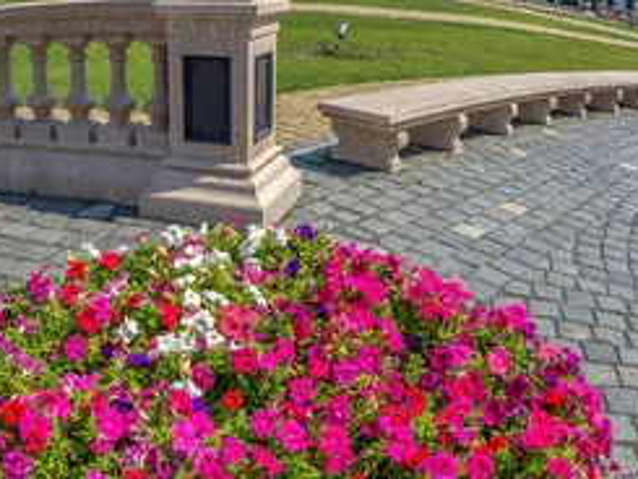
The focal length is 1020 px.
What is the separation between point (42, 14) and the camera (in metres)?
7.93

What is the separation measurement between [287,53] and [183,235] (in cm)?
1668

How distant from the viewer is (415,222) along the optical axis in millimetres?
8327

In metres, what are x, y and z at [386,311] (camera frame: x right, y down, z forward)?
(0.31, 0.33, 4.79)

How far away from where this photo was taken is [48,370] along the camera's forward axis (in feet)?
13.6

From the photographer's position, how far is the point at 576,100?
14214mm

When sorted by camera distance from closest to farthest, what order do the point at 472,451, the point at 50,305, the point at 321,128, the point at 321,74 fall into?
the point at 472,451
the point at 50,305
the point at 321,128
the point at 321,74

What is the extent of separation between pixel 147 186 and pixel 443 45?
65.1 ft

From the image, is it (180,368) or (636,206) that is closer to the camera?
(180,368)

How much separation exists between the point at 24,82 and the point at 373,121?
7820 millimetres

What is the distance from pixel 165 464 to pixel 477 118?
9.08 meters

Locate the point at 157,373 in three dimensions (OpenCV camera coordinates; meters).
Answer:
(-0.67, 0.55, 4.16)

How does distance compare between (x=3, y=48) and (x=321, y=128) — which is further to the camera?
(x=321, y=128)

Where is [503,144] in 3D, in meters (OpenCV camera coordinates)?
(2.03, -1.05, 11.65)

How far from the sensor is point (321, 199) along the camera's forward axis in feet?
28.3

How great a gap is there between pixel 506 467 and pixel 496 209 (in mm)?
5487

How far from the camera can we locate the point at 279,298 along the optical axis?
15.7 feet

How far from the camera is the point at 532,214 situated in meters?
9.12

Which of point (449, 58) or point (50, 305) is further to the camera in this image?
point (449, 58)

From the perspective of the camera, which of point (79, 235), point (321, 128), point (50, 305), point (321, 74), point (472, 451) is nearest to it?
point (472, 451)

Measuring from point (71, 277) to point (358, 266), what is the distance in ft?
4.63

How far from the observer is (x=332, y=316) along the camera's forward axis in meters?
4.63

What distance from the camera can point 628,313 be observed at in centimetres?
733
